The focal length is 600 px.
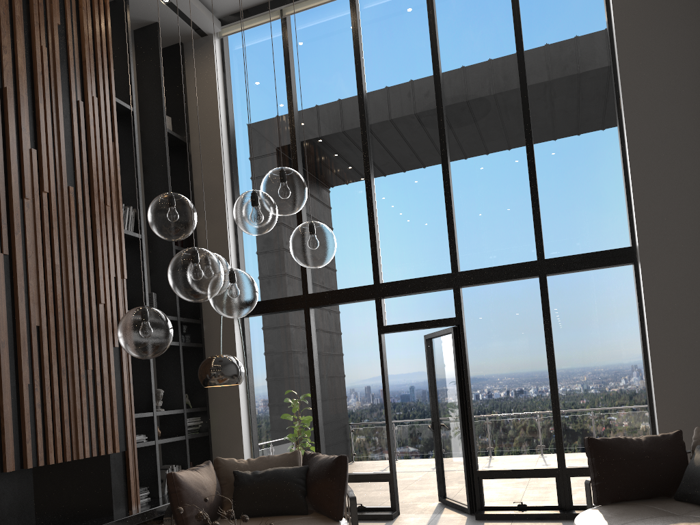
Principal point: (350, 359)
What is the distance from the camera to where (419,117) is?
6.49 metres

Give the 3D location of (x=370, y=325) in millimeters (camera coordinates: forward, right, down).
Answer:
(6641, 231, -379)

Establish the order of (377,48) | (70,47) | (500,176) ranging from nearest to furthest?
(70,47) < (500,176) < (377,48)

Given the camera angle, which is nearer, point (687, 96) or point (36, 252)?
point (36, 252)

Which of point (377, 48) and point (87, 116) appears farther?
point (377, 48)

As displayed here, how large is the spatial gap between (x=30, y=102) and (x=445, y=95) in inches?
157

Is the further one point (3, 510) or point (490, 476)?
point (490, 476)

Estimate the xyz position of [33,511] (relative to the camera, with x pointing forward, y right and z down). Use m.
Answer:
(5.02, -2.66, 1.27)

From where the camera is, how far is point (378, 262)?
652 cm

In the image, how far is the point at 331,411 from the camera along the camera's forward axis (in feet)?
22.3

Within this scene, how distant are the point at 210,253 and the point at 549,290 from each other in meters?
4.30

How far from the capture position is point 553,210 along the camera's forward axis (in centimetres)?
599

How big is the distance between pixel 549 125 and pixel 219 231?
12.4ft

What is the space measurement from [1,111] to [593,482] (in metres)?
5.29

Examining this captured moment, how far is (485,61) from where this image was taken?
20.5 feet

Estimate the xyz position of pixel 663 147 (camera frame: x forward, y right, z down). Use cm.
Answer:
(541, 283, -192)

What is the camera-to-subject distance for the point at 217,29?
7.03 meters

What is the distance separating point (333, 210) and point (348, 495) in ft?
11.4

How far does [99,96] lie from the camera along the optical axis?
5.58 meters

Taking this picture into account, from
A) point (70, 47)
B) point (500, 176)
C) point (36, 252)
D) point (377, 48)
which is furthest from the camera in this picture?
point (377, 48)

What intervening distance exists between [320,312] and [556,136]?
10.1 ft

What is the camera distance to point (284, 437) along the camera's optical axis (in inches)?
275

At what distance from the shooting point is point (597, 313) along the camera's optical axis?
5.83 meters
